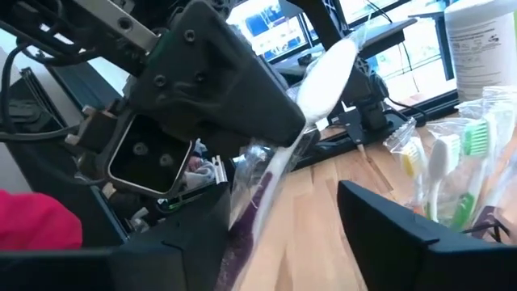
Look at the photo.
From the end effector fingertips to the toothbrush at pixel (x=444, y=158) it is 0.13 m.
